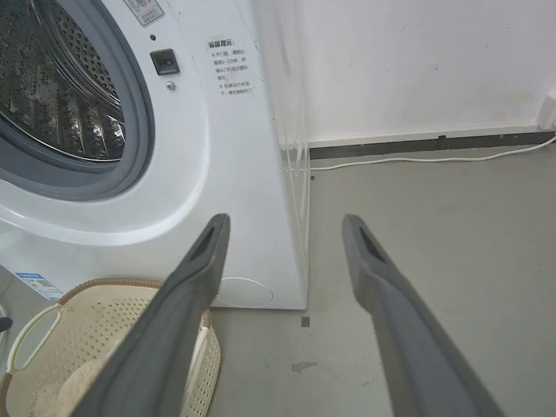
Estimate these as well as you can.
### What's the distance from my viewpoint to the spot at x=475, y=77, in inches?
27.9 inches

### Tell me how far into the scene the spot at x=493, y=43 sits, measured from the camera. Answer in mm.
653 millimetres

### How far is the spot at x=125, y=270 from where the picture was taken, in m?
0.502 metres

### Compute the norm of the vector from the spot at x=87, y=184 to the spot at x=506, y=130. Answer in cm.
101.0 centimetres

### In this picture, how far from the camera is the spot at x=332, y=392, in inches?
18.3 inches

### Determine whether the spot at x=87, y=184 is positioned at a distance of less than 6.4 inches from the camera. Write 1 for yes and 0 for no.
0

